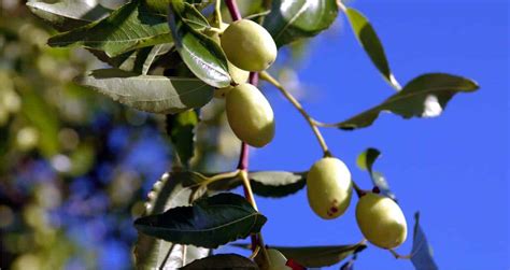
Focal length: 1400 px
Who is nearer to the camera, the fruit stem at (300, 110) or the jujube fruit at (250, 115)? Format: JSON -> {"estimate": "jujube fruit"}
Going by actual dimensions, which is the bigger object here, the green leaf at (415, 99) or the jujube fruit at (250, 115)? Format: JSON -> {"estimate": "green leaf"}
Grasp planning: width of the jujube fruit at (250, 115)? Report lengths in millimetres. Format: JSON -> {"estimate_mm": 16}
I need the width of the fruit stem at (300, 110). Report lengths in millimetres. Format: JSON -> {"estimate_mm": 2}
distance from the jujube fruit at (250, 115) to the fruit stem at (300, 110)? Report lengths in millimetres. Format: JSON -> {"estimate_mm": 103}
